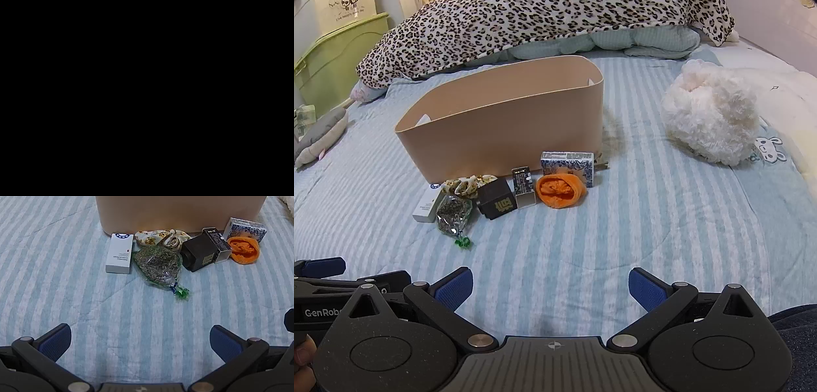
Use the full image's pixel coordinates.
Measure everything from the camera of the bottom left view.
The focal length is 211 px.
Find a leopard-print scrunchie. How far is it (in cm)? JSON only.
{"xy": [162, 237], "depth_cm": 26.1}
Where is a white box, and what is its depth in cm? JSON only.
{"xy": [119, 257], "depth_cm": 27.4}
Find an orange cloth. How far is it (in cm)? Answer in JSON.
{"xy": [244, 250], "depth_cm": 29.2}
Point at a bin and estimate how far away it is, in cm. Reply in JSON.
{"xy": [178, 201], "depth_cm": 26.7}
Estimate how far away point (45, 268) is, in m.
0.275
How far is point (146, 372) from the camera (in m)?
0.206
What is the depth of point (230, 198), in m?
0.275
